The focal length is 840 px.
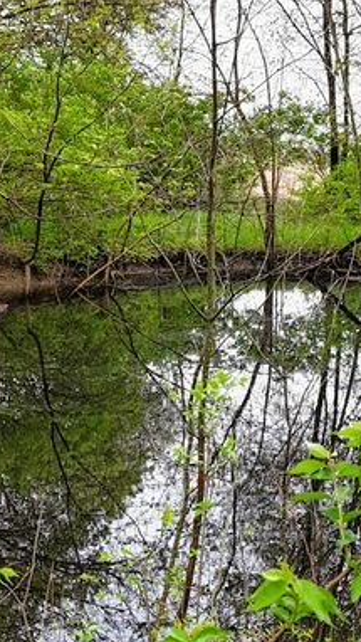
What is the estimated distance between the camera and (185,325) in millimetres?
13758

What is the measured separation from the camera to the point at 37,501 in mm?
6282

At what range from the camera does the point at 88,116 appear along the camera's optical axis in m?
13.9

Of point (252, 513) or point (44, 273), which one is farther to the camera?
point (44, 273)

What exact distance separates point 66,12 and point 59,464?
3769 millimetres

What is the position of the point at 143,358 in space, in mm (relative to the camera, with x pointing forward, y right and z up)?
(11165, -483, -510)

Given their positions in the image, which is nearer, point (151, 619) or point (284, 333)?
point (151, 619)

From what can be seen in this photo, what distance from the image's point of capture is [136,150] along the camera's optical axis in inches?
185

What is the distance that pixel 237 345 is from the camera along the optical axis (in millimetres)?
12026

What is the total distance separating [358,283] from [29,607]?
1394cm

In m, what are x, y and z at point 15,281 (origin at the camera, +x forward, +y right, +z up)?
(16.80, -3.22, 0.76)

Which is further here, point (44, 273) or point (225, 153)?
point (44, 273)

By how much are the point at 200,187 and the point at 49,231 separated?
10925mm

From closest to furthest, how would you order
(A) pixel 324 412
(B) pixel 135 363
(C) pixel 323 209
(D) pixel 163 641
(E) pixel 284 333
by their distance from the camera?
(D) pixel 163 641, (A) pixel 324 412, (B) pixel 135 363, (E) pixel 284 333, (C) pixel 323 209

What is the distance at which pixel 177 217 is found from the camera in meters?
4.10

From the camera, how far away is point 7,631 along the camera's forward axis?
4398mm

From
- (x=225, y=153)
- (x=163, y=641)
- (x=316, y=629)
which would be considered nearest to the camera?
(x=163, y=641)

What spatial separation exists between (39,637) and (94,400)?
15.8 ft

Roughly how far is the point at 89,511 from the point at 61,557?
2.48ft

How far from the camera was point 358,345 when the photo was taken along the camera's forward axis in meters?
11.8

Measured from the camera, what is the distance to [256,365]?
10.7 meters

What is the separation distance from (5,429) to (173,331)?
5.37 m

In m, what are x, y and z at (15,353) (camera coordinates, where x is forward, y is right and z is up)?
(11.42, -2.20, -0.45)
